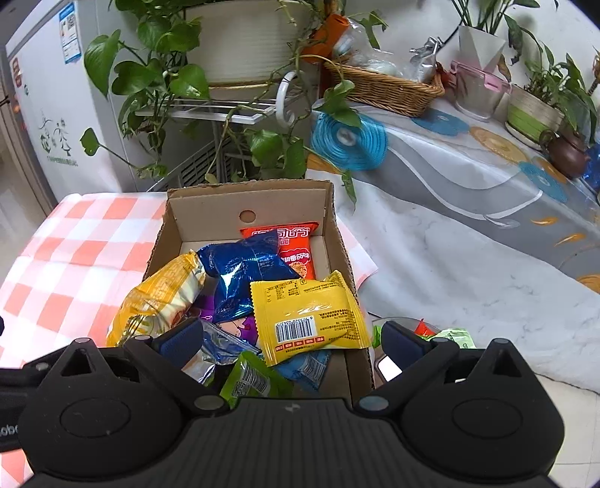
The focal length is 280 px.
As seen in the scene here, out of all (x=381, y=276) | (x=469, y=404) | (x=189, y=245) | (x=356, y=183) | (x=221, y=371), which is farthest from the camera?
(x=381, y=276)

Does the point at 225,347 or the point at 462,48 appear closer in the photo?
the point at 225,347

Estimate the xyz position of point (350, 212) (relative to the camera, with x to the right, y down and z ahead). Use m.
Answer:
(0.098, -0.073, 0.453)

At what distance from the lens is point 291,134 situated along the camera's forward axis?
1.213 feet

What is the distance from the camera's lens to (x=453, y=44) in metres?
0.398

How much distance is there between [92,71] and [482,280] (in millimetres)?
664

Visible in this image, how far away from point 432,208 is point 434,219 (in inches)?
0.73

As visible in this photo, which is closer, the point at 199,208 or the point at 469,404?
the point at 469,404

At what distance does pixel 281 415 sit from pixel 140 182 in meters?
0.565

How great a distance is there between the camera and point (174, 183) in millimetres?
590

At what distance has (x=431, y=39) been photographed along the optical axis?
0.320m

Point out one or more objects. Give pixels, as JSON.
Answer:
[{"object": "snack box", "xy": [332, 243]}]

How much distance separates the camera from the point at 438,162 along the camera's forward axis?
31.6 centimetres

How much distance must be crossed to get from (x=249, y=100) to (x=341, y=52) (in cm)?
17.1

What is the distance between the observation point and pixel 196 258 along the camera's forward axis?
24.9cm

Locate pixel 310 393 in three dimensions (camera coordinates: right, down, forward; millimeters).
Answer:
(16, 119, 223)

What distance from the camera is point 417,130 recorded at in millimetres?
331

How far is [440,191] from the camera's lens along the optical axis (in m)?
0.343
